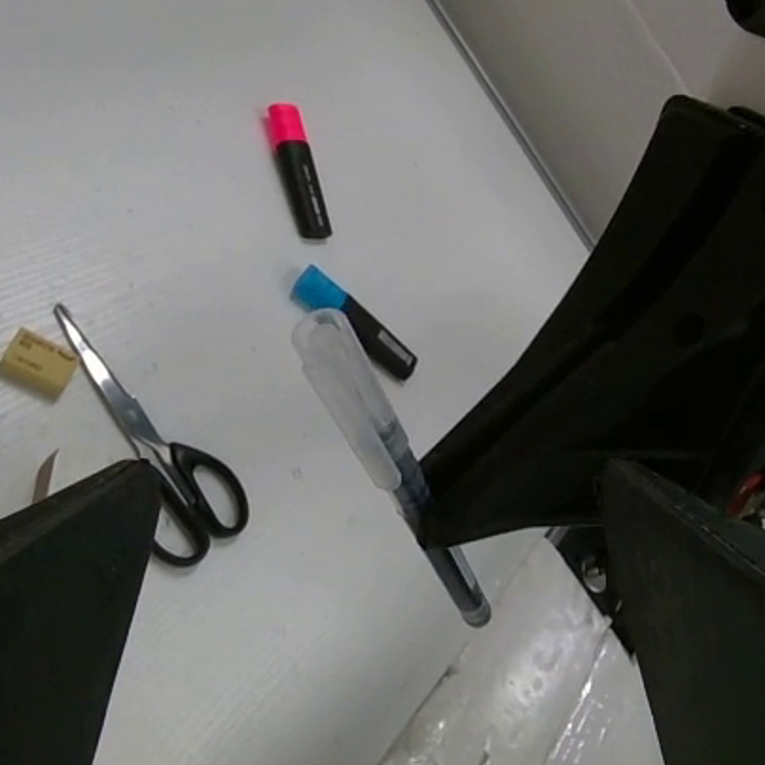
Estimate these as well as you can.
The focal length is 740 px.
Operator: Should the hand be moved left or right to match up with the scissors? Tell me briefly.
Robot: The answer is left.
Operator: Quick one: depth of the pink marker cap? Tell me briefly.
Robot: Maybe 539 millimeters.
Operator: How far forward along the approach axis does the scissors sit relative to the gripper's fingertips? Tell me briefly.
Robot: Around 143 millimeters to go.
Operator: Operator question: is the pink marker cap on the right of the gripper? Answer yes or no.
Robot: no
